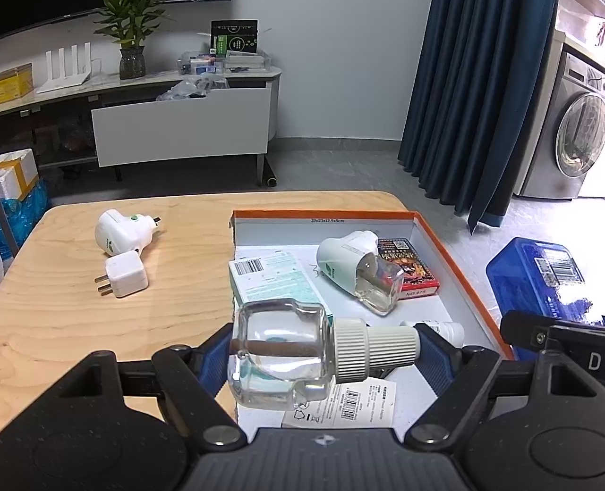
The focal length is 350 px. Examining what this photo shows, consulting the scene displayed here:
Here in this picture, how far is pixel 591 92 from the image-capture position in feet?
3.985

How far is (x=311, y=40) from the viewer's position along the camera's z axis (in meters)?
1.368

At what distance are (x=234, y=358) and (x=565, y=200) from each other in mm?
2217

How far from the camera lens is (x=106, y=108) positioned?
927 millimetres

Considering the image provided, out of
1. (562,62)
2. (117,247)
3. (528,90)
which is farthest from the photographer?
(562,62)

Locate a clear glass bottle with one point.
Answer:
(282, 352)

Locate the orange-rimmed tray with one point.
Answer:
(437, 261)

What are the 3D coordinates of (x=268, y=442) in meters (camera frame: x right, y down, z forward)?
(-0.007, 0.036, 0.057)

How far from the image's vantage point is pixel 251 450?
5.5 centimetres

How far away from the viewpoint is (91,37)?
1.083 metres

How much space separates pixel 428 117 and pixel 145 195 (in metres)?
1.222

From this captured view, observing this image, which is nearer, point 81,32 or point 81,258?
point 81,258

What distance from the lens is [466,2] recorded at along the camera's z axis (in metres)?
1.020

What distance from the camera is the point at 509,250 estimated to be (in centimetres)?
17.4

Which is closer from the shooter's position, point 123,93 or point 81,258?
point 81,258

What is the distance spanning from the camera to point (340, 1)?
1260 millimetres

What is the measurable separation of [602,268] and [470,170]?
810mm

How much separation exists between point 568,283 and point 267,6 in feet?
4.996

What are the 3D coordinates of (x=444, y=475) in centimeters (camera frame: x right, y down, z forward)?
(2.3, 3.8, 4.5)
